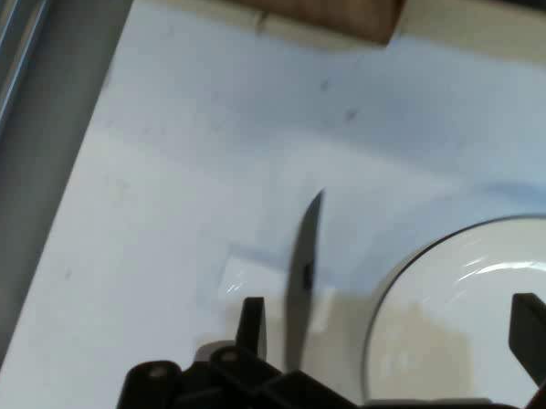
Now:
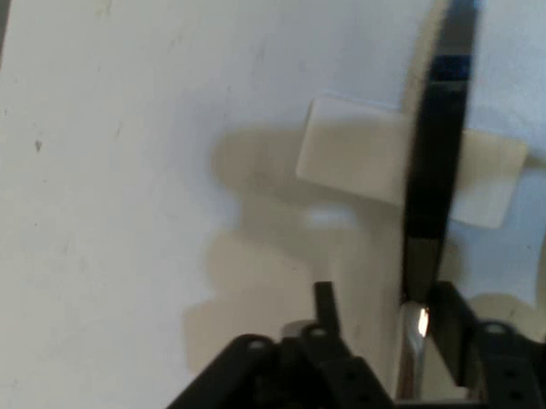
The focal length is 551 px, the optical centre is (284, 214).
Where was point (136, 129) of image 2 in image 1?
[121, 274]
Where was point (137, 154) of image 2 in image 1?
[119, 289]
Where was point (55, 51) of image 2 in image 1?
[79, 226]
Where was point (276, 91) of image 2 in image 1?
[204, 256]
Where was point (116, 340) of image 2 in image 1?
out of view
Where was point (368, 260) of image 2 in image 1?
hidden
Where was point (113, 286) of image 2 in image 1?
[93, 373]
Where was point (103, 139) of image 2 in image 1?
[100, 279]
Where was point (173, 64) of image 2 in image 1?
[148, 237]
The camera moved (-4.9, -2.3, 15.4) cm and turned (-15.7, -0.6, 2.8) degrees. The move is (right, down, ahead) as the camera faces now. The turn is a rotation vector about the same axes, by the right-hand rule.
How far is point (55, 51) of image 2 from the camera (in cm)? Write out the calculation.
Same point in image 1: (79, 226)
Lens distortion: small
Without the rotation = (79, 226) rotated by (15.7, 0.6, -2.8) degrees = (77, 83)
Shift in y = 83 - 51 = 32 px
Pixels from centre = 83 - 214 = -131 px
Depth = (focal length * move down - pixels from centre * move ahead) / shift = (551 * (-2.3) - (-131) * 15.4) / 32 = (-1267.3 - (-2017.4)) / 32 = 750.1 / 32 = 23.4 cm
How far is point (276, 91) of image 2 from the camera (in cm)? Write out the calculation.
Same point in image 1: (204, 256)
Lens distortion: small
Without the rotation = (204, 256) rotated by (15.7, 0.6, -2.8) degrees = (207, 107)
Shift in x = 207 - 276 = -69 px
Pixels from centre = 207 - 284 = -77 px
Depth = (focal length * move right - pixels from centre * move ahead) / shift = (551 * (-4.9) - (-77) * 15.4) / (-69) = (-2699.9 - (-1185.8)) / (-69) = -1514.1 / (-69) = 21.9 cm
